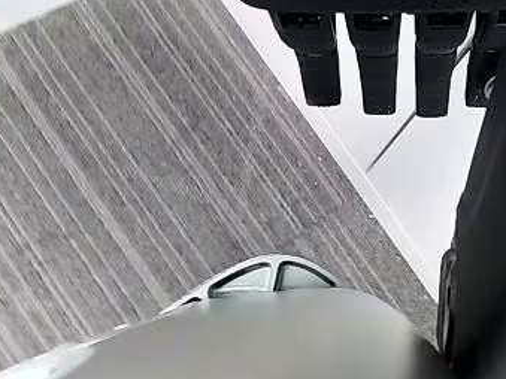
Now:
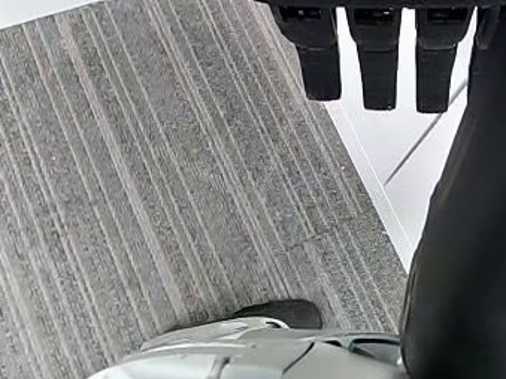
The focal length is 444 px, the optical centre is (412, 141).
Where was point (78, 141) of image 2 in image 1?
[38, 173]
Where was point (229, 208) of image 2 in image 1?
[211, 217]
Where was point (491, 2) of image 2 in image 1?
on the gripper
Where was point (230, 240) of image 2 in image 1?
[219, 249]
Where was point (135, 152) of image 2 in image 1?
[101, 176]
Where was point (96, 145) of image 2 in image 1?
[58, 175]
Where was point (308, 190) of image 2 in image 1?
[288, 186]
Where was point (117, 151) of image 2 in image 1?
[82, 178]
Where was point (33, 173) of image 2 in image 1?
out of view
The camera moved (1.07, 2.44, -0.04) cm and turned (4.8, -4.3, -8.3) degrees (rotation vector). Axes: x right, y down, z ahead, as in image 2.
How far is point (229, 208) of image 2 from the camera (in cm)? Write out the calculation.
Same point in image 1: (211, 217)
Lens distortion: small
With the camera's turn undone = (211, 217) rotated by (-4.8, 4.3, 8.3) degrees = (236, 226)
Shift in y = 226 − 208 = 18 px
Pixels from centre = 226 − 141 = 85 px
Depth = (focal length × move down − pixels from centre × move ahead) / shift = (444 × 2.44 − 85 × (-0.04)) / 18 = (1083.36 − (-3.4)) / 18 = 1086.76 / 18 = 60.4 cm
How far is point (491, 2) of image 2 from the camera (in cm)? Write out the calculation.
Same point in image 1: it moves with the camera, so can't triangulate
Estimated depth ≈ 8.0 cm
